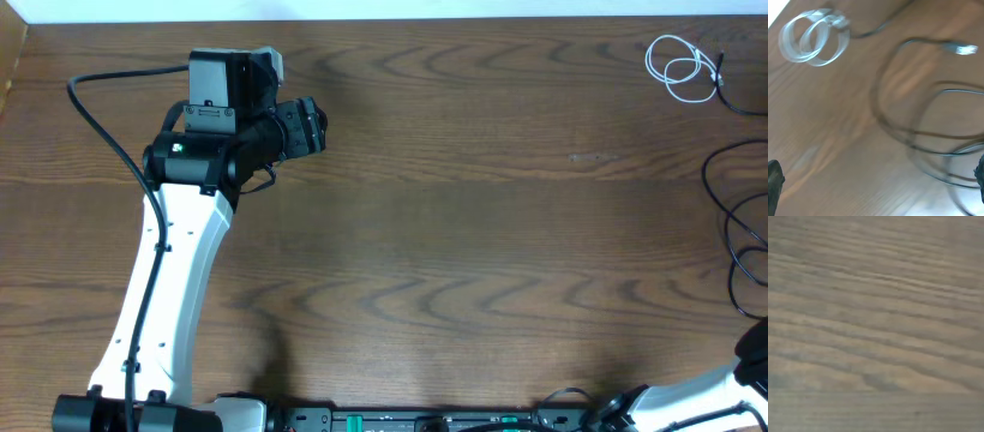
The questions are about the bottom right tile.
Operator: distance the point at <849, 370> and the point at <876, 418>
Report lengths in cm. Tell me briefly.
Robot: Between the point at <849, 370> and the point at <876, 418>, the distance is 4.2 cm.
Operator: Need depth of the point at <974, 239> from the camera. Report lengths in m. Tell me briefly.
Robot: The point at <974, 239> has a depth from the camera of 0.434 m.
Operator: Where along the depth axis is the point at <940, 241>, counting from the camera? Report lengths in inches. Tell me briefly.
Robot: The estimated depth of the point at <940, 241> from the camera is 16.4 in.
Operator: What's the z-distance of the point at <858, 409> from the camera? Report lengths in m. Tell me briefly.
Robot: Seen from the camera, the point at <858, 409> lies at a depth of 0.359 m.
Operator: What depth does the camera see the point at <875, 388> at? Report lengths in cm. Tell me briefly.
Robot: The point at <875, 388> has a depth from the camera of 36.8 cm.
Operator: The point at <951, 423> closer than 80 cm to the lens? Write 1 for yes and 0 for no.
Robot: 1
